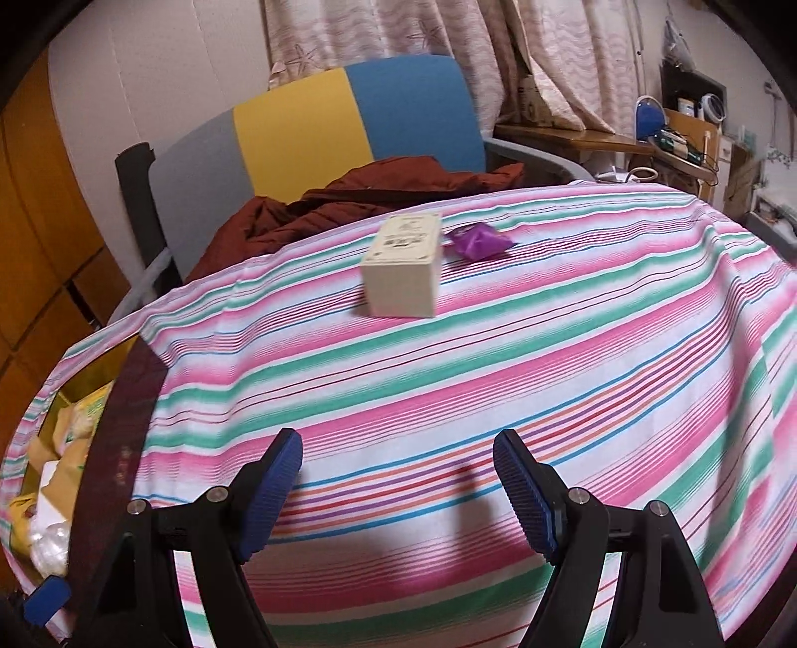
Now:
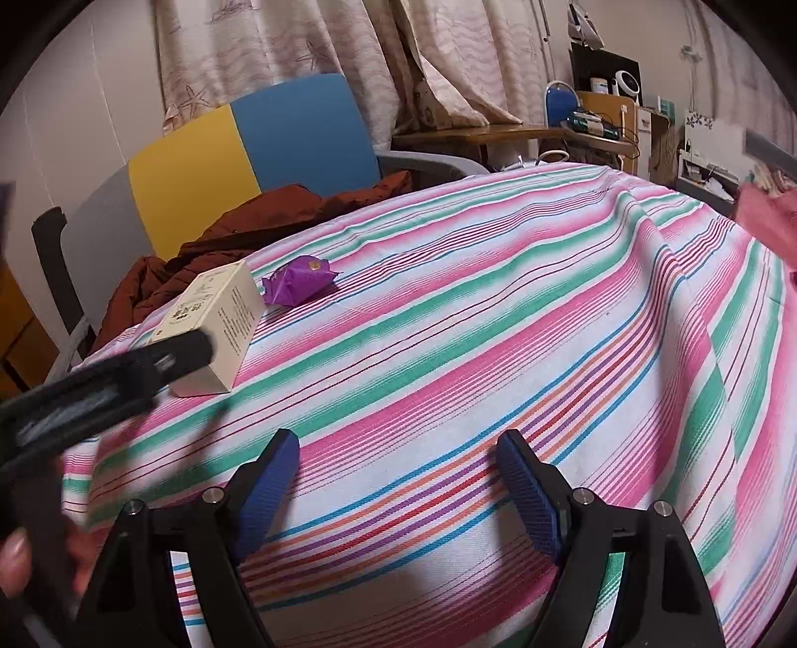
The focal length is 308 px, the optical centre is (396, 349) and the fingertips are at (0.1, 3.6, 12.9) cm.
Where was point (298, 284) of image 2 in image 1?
[485, 243]
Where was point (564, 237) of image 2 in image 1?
[669, 253]
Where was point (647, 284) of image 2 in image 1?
[723, 301]
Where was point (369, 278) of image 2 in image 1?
[534, 253]
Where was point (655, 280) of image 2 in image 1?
[729, 300]
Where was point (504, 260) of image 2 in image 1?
[631, 262]
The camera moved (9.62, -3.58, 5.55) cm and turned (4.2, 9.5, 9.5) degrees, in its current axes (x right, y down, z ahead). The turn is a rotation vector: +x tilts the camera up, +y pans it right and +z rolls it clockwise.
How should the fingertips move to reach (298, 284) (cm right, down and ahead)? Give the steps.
In image 1: (485, 243)
Lens distortion: too large to triangulate
Depth by eye: about 22.2 cm
Right of the camera: about -7.5 cm
Down from the camera: about -4.9 cm
From the fingertips = (right, down, depth) - fingertips = (-7.5, -4.9, 22.2) - (0.1, 3.6, 12.9) = (-7.6, -8.5, 9.3) cm
Between the fingers? no
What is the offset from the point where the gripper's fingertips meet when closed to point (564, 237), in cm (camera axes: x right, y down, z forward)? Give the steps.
In image 1: (669, 253)
Lens distortion: too large to triangulate
Depth by eye: about 23.5 cm
Right of the camera: about 15.3 cm
Down from the camera: about -10.2 cm
From the fingertips = (right, down, depth) - fingertips = (15.3, -10.2, 23.5) - (0.1, 3.6, 12.9) = (15.2, -13.8, 10.6) cm
Between the fingers? no
